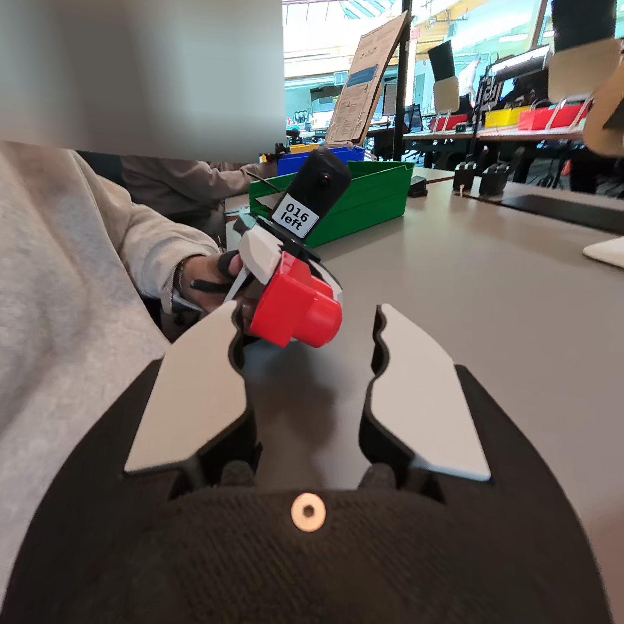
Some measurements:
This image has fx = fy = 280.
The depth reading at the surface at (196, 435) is 0.07 metres.
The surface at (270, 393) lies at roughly 0.24 metres from the camera.
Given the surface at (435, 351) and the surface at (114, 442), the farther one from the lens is the surface at (435, 351).
